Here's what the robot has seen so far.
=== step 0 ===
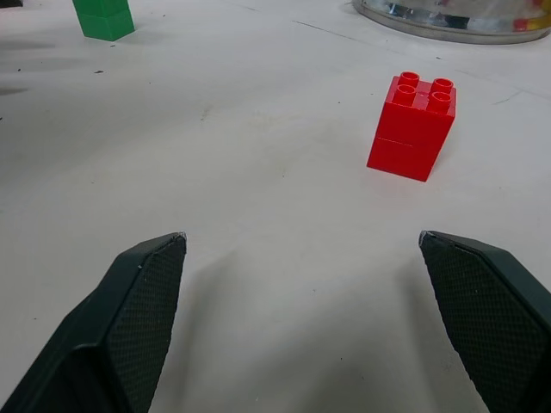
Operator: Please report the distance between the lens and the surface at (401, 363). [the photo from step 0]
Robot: approx. 10.1 centimetres
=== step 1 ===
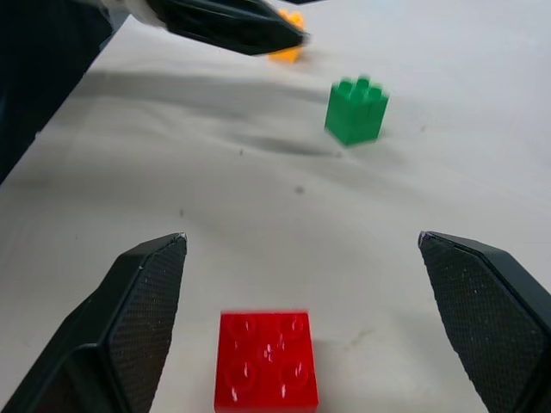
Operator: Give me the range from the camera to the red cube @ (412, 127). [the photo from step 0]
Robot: approx. 14.9 centimetres
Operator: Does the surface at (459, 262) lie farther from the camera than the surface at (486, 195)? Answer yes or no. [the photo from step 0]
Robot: no
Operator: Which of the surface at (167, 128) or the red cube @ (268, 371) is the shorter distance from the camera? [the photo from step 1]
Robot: the red cube @ (268, 371)
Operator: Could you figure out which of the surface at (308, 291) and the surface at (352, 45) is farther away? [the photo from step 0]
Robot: the surface at (352, 45)
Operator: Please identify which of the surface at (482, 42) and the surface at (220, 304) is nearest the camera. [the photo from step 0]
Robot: the surface at (220, 304)
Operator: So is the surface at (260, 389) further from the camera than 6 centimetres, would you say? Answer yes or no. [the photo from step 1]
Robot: yes
